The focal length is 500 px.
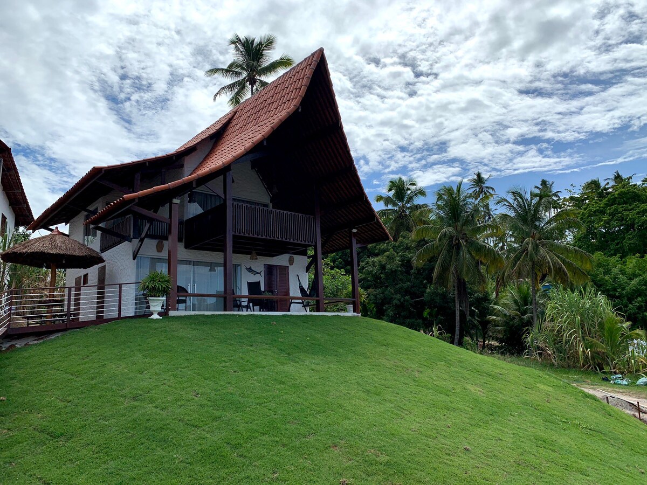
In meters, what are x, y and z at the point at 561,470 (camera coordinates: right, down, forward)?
(3.73, 3.57, 7.79)

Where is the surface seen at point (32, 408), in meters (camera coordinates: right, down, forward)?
(-4.46, 2.54, 7.61)

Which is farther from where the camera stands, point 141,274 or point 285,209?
point 285,209

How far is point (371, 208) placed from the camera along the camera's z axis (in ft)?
60.6

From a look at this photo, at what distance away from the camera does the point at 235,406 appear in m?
7.75

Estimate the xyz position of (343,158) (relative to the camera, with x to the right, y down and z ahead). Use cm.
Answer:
(69, -295, 1734)

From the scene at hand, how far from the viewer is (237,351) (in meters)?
10.4

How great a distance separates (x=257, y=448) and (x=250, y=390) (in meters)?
1.83

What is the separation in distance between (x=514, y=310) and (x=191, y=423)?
92.4 ft

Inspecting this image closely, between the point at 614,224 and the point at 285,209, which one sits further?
the point at 614,224

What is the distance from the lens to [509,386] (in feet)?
40.7

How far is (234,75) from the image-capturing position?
38.5 metres

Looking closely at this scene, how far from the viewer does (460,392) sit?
1074 centimetres

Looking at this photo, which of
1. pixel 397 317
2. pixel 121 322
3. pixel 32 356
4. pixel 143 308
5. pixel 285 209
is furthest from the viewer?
pixel 397 317

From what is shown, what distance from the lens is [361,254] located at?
4106 centimetres

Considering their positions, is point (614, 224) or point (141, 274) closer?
point (141, 274)

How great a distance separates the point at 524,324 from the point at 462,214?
781 centimetres

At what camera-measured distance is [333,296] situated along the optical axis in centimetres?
3372

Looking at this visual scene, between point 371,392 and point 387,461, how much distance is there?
260cm

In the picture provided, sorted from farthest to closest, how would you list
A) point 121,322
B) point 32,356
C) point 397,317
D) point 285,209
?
point 397,317, point 285,209, point 121,322, point 32,356

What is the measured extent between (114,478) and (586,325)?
70.1 ft

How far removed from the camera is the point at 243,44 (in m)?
37.8

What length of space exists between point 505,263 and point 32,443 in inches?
1123
